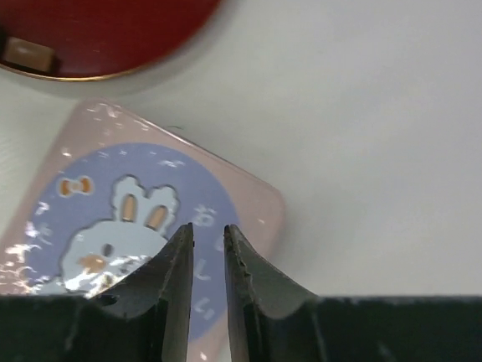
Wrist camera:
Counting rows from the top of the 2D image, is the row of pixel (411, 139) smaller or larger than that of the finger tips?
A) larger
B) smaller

B

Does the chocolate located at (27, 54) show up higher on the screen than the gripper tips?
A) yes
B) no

A

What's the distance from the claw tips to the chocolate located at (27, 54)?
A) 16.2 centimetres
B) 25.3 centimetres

B

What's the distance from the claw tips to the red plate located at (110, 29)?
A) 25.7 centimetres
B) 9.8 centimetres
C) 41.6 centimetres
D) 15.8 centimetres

A

